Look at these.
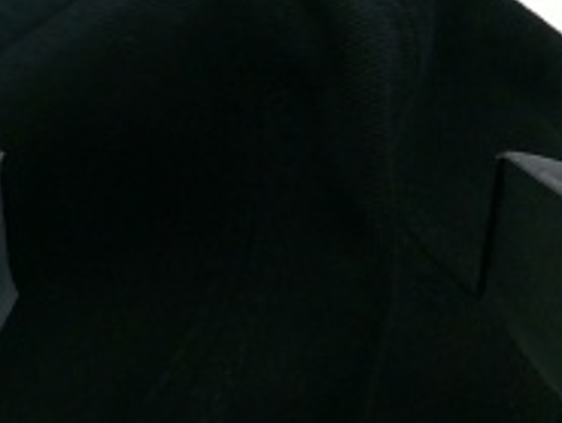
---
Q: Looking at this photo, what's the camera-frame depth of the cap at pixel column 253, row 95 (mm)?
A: Roughly 104 mm from the viewpoint.
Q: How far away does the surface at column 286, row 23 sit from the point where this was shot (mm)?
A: 100 mm, roughly.
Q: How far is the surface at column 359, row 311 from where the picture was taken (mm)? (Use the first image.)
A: That's 111 mm.
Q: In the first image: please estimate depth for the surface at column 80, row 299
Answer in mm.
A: Somewhere near 98 mm.
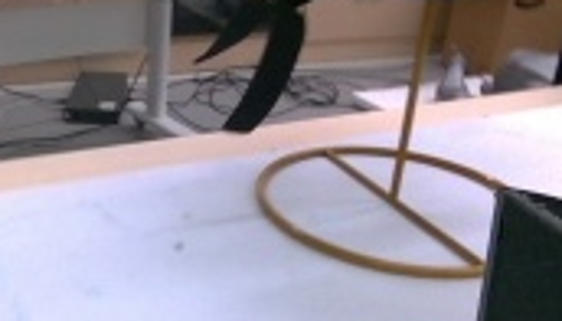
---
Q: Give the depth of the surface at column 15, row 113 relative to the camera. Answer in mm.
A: The camera is 2272 mm from the surface at column 15, row 113.
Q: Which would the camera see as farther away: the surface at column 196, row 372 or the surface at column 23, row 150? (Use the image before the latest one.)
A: That's the surface at column 196, row 372.
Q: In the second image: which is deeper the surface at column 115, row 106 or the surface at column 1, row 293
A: The surface at column 115, row 106, I'd say.
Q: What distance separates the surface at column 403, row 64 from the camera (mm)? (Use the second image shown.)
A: Its depth is about 3299 mm.
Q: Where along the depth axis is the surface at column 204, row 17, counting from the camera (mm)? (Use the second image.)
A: Maybe 2848 mm.
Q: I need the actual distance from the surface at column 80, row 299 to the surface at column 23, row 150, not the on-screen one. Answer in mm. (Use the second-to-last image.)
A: Roughly 24 mm.
